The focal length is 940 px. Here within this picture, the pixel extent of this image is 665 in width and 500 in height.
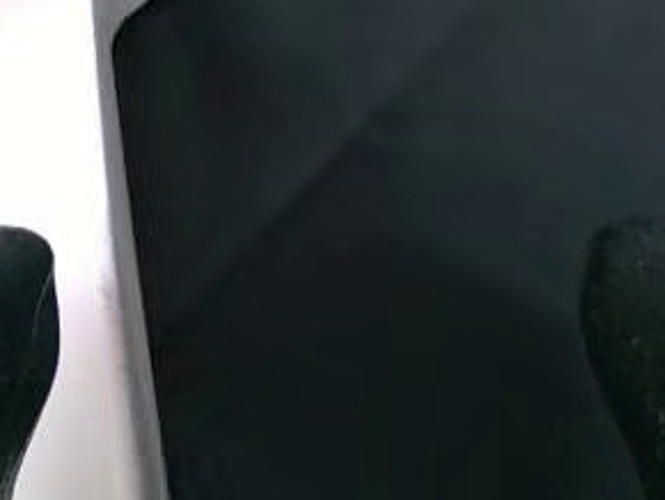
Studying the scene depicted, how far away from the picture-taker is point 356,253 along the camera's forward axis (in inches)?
7.50

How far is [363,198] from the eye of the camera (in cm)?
19.9

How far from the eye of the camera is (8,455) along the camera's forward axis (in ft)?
0.28

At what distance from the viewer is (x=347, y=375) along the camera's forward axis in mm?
173

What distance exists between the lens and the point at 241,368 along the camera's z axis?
175mm

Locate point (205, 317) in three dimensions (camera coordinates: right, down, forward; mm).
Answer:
(-25, 13, 183)

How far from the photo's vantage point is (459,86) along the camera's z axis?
21.8cm

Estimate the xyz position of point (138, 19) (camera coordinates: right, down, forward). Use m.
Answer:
(-0.049, -0.058, 0.231)

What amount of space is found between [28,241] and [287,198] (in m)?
0.11

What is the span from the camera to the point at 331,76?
0.22m

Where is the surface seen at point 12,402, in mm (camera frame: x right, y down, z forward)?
(-30, 14, 86)

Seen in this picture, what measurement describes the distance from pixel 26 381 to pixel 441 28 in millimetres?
163

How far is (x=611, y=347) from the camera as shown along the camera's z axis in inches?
3.87

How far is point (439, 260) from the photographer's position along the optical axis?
19.0cm
